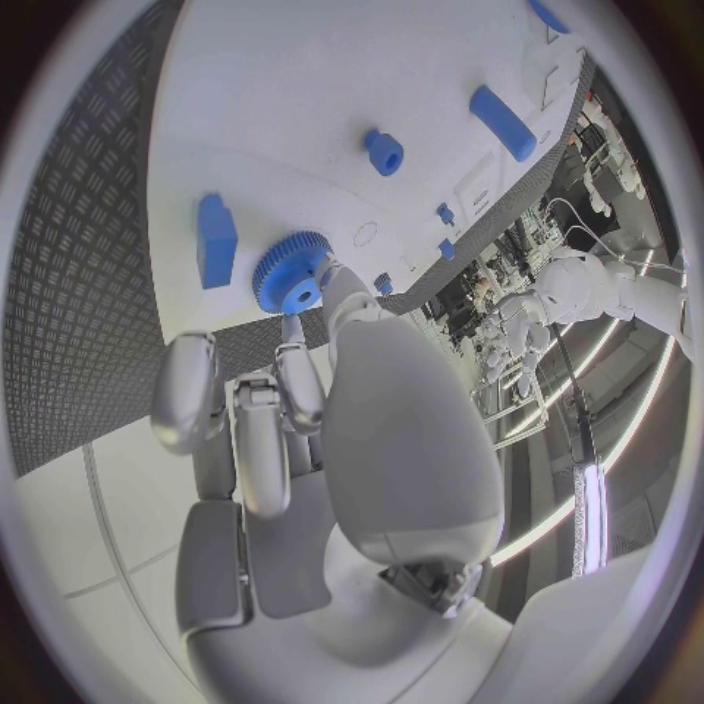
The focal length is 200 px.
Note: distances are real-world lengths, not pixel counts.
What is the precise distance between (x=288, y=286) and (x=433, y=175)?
0.431 ft

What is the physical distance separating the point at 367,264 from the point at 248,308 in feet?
0.40

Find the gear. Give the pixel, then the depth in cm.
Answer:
(294, 273), 11.8 cm

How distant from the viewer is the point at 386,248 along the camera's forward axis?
19.3cm

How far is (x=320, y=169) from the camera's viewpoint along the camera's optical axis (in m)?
0.08

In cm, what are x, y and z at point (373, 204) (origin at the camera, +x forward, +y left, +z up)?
(12.4, -1.9, 8.3)

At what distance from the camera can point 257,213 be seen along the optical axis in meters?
0.08

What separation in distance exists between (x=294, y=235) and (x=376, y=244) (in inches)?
3.61

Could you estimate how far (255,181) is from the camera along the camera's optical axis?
0.226ft

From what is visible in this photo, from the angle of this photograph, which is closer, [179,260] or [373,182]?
[179,260]

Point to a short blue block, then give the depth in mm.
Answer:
(217,239), 55 mm

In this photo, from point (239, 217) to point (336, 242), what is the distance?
3.06 inches

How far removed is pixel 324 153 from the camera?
7.5 cm

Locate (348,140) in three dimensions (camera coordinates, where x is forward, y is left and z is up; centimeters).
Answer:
(7.4, -0.1, 8.0)

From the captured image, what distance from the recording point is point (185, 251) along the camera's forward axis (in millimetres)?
73

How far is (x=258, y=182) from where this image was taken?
7.0 cm

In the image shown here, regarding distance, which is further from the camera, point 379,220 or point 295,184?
point 379,220

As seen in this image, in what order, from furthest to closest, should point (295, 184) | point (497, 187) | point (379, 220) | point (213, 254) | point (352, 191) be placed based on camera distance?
point (497, 187) > point (379, 220) > point (352, 191) > point (295, 184) > point (213, 254)

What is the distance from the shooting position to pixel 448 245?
262 mm
